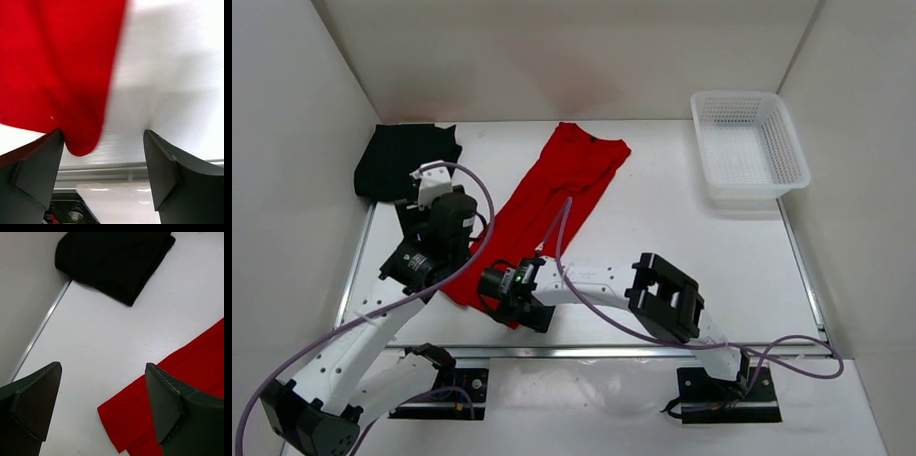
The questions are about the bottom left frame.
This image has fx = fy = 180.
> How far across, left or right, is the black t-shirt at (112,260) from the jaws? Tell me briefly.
Estimate: 0.5 inches right.
